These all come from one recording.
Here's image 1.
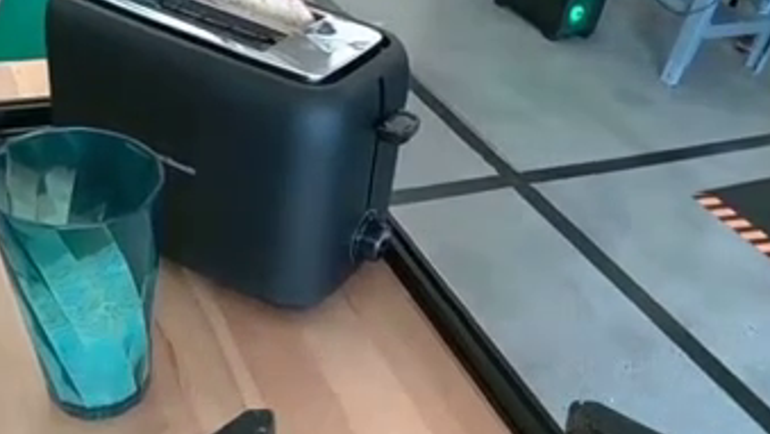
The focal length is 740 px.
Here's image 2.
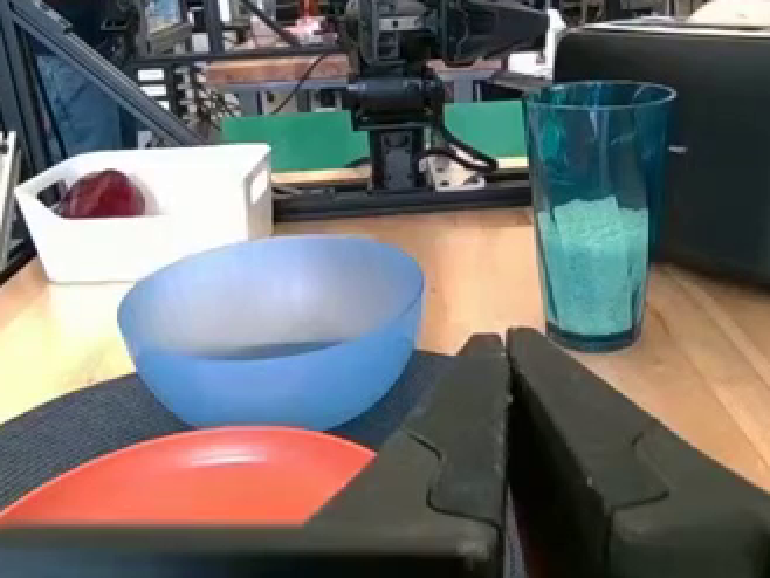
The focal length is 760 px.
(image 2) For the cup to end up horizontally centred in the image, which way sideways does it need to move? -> Left.
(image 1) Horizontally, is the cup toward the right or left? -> Left.
